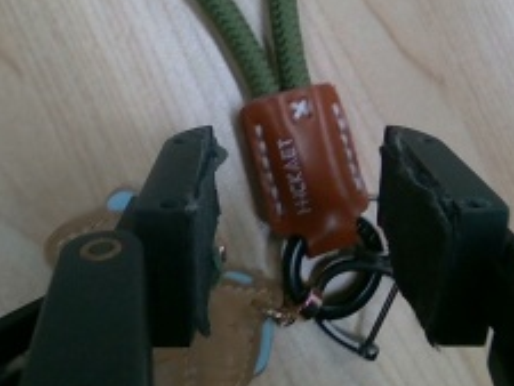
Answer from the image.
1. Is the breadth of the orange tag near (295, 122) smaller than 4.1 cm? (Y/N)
Y.
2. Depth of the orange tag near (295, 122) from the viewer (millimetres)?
Looks like 113 mm.
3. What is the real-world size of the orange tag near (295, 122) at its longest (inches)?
Roughly 1.5 in at its longest.
